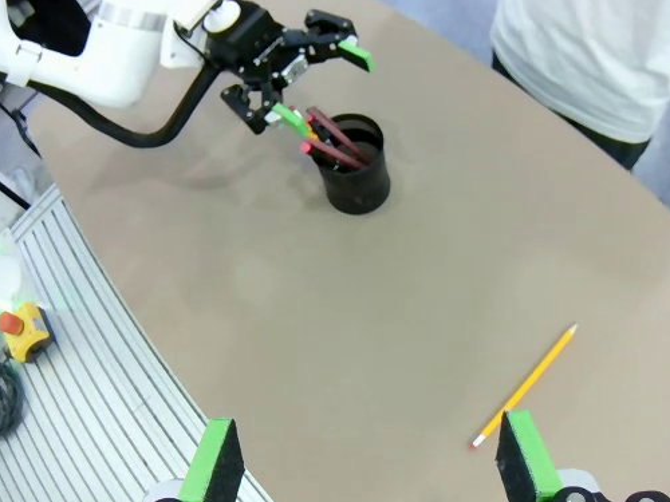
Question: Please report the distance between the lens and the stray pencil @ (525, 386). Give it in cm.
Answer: 48.3cm

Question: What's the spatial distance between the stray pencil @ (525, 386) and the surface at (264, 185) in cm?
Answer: 41.1cm

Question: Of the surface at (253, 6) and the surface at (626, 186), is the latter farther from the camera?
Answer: Yes

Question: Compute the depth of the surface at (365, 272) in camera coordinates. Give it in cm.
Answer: 57.1cm

